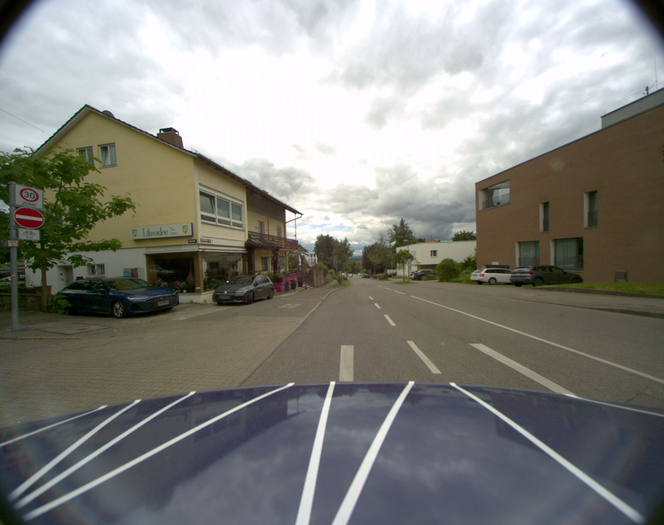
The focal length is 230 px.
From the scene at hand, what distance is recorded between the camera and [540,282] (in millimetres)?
15549

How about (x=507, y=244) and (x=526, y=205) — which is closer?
(x=526, y=205)

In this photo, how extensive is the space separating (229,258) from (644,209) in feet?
83.1

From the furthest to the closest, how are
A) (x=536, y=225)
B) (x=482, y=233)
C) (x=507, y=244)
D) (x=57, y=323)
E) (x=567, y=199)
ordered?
1. (x=482, y=233)
2. (x=507, y=244)
3. (x=536, y=225)
4. (x=567, y=199)
5. (x=57, y=323)

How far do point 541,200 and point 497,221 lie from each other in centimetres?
465

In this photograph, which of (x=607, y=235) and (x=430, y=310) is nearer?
(x=430, y=310)

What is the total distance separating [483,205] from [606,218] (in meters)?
11.4

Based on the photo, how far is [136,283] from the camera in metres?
9.75

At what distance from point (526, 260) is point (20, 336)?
31106 millimetres

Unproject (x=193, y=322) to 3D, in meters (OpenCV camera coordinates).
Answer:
(-4.76, 1.95, 7.93)

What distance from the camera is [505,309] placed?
9036mm

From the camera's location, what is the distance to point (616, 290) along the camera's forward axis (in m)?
10.7

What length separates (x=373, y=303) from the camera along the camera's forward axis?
38.4 feet

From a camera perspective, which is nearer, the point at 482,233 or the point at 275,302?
the point at 275,302

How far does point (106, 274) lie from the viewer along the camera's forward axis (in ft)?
40.1

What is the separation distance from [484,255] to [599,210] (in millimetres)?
10638

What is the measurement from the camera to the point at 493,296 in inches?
524

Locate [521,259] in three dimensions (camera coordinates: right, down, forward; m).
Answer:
(18.14, -0.51, 22.53)

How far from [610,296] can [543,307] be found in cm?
384

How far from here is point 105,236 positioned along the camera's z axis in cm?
1210

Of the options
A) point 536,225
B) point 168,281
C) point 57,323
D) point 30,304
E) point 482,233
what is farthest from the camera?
point 482,233

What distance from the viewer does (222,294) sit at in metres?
10.7

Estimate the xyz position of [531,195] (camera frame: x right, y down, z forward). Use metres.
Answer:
(17.76, -6.24, 20.94)
